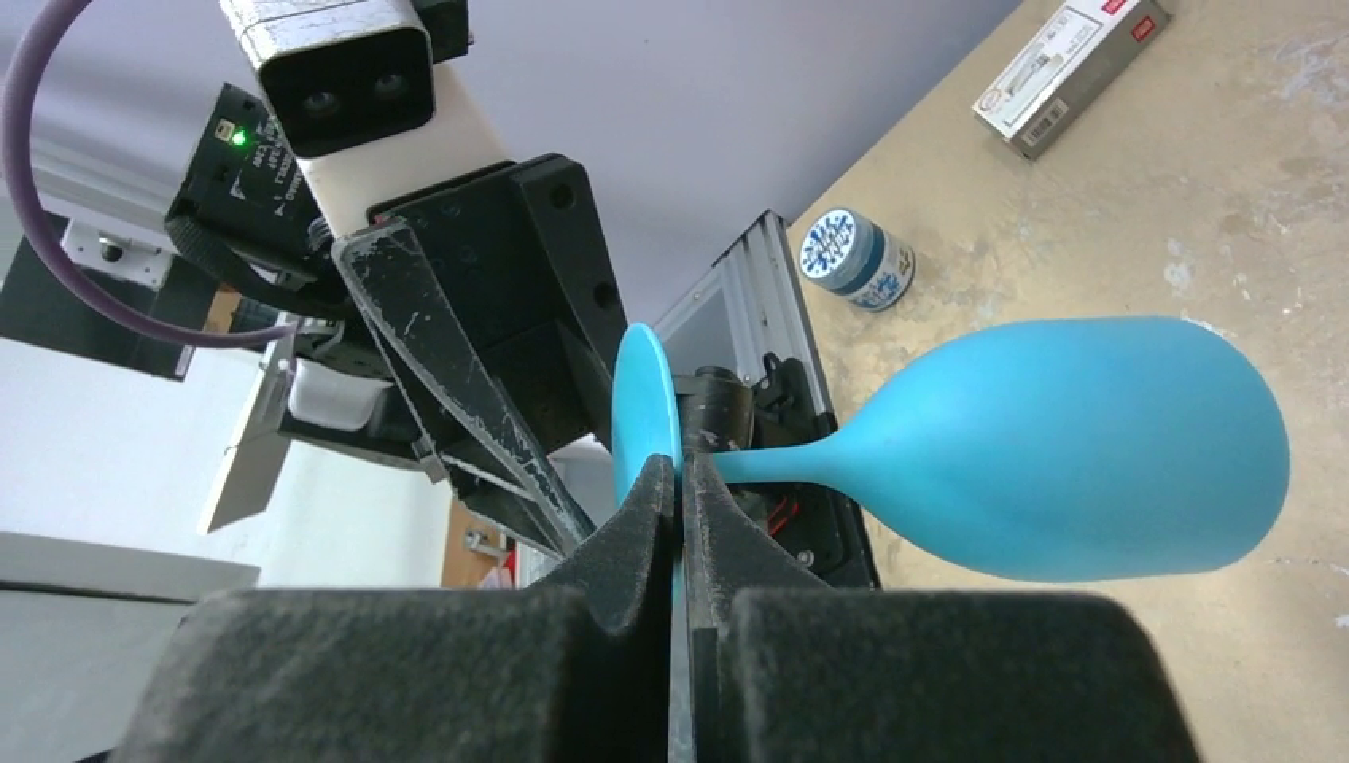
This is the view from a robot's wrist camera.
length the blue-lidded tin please Approx. 9.2 centimetres
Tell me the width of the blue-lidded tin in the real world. Approx. 5.9 centimetres
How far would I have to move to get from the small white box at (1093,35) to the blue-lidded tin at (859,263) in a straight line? Approx. 20.6 centimetres
